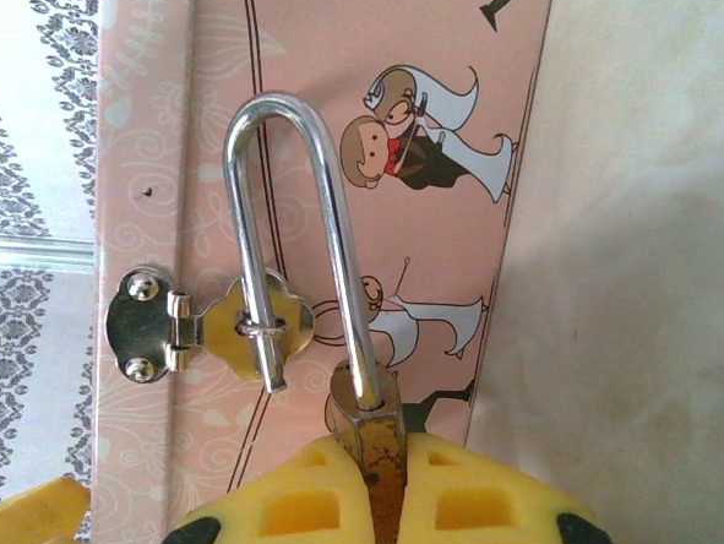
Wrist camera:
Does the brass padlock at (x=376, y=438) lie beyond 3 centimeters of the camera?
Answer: yes
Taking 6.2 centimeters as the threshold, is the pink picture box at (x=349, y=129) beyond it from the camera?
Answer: yes
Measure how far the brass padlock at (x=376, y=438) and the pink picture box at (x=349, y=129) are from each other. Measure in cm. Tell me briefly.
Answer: Looks like 6.1 centimeters.
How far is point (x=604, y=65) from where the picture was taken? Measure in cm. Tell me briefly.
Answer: About 9.0 centimeters from the camera.
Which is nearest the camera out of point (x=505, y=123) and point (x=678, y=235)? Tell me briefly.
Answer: Point (x=678, y=235) is nearer.
